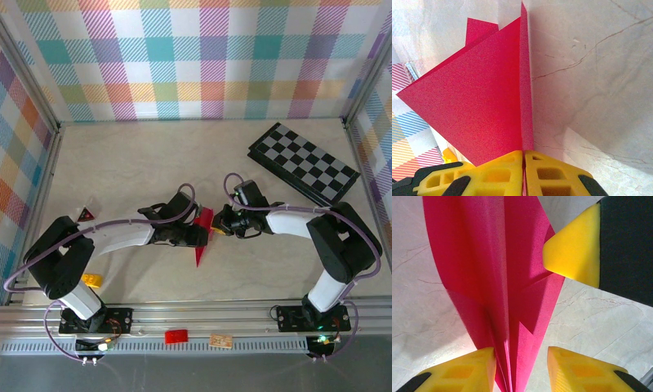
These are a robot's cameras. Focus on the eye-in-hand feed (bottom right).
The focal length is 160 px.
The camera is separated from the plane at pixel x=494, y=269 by 105 mm.
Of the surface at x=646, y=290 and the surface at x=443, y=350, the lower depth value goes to the surface at x=646, y=290.
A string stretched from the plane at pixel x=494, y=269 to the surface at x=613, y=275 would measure 69 mm.
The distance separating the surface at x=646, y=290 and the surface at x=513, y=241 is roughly 80 mm.
